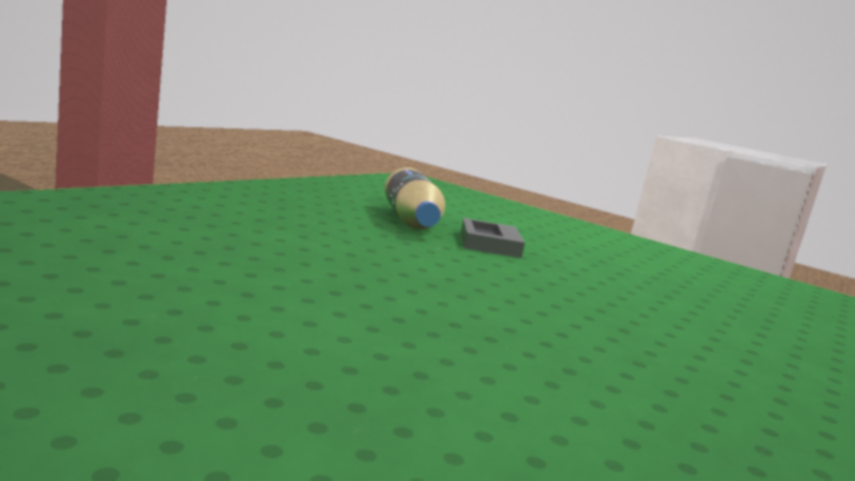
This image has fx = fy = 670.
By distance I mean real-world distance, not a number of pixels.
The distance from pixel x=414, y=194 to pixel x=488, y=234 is 10.7 centimeters.
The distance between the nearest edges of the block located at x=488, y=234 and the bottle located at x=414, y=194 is 3.0 centimeters.
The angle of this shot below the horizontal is 14°.
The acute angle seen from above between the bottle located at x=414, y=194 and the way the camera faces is 15°.
